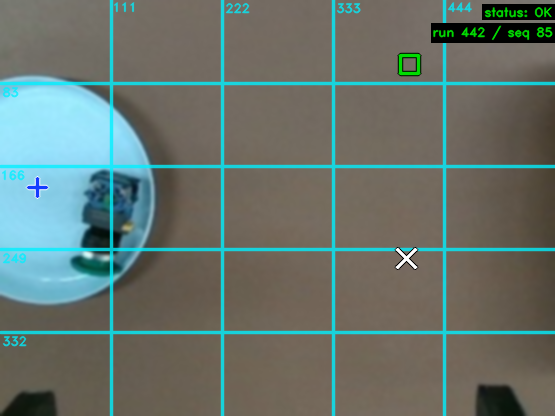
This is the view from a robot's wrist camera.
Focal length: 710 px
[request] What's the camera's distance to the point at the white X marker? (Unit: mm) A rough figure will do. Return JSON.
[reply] {"value_mm": 575}
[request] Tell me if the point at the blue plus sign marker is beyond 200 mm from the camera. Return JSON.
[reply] {"value": true}
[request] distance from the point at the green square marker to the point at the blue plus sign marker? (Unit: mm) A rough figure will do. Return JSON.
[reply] {"value_mm": 317}
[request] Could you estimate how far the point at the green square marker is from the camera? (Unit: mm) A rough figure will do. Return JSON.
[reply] {"value_mm": 538}
